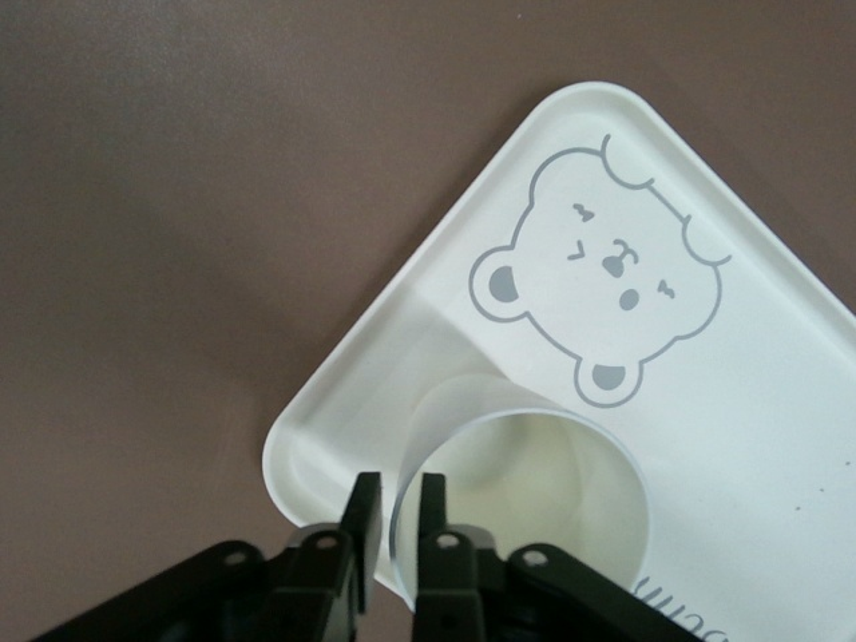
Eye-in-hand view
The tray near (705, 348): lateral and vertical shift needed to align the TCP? 13.3 cm right; 4.6 cm up
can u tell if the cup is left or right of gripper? Right
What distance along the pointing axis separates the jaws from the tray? About 7.1 cm
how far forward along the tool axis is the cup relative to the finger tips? About 4.8 cm
